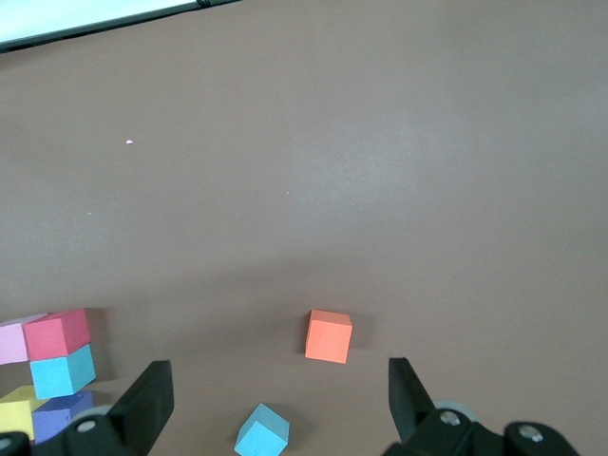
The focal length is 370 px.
**Question:** Could you estimate how far the cube at x=330, y=328 is from the fingertips of the gripper in centimetres? Just the number.
**Answer:** 40.0

